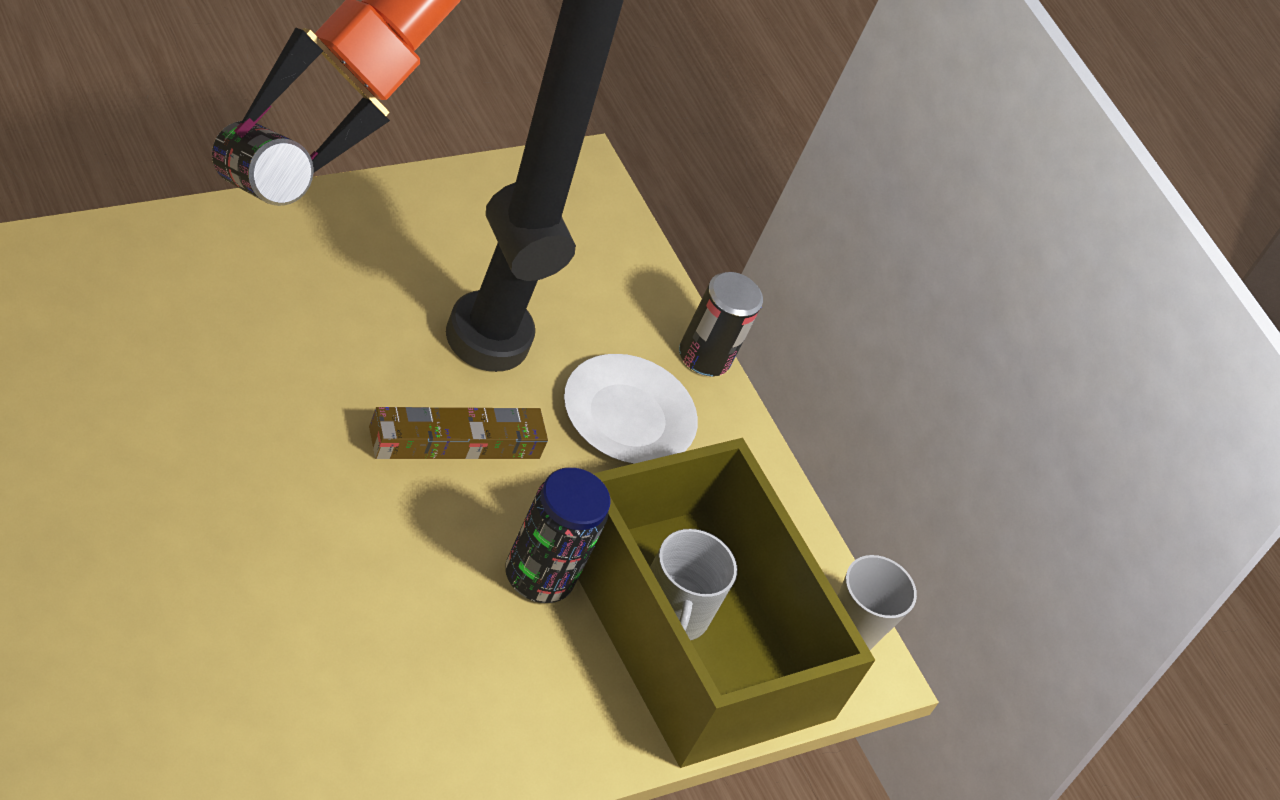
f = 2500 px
Along the viewing direction, how far away is the can seen at [263, 164]? (Unit: metres) No need to be exact. 2.4 m.
Give me the range from the camera to the surface at [738, 721]. (Unit: metres) No need to be exact. 2.6 m.
What's the z-distance of the cup seen at [876, 596] from the camera? (Unit: metres) No need to be exact. 2.8 m.
closer one? the plate seen at [630, 408] / the surface at [835, 500] The plate seen at [630, 408].
The surface at [914, 649]: how much farther than the jar seen at [558, 535]? (Unit: metres) No need to be exact. 0.8 m.
what is the distance from camera to the surface at [1093, 318] minus the distance to the surface at [452, 767]
(Unit: metres) No need to be exact. 0.4 m.
